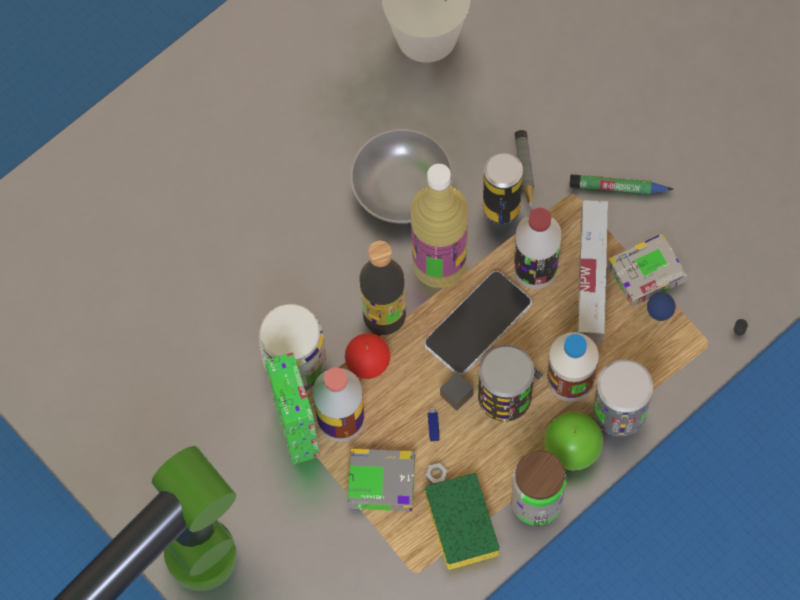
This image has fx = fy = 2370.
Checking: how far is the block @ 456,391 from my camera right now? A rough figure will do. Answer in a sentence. In this image, the depth of the block @ 456,391 is roughly 323 cm.
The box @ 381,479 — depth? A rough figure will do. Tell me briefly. From the lens, the box @ 381,479 is about 319 cm away.
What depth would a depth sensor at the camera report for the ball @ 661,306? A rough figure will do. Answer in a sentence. The distance from the camera to the ball @ 661,306 comes out to 326 cm.
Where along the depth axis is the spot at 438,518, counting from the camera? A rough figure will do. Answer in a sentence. Along the camera's viewing axis, the spot at 438,518 is 316 cm out.
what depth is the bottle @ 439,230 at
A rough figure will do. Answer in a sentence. The camera sees the bottle @ 439,230 at a depth of 314 cm.
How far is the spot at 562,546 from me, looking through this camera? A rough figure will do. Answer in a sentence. From the viewpoint of this photo, the spot at 562,546 is 392 cm away.
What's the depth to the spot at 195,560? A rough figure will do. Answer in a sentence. In this image, the depth of the spot at 195,560 is roughly 304 cm.
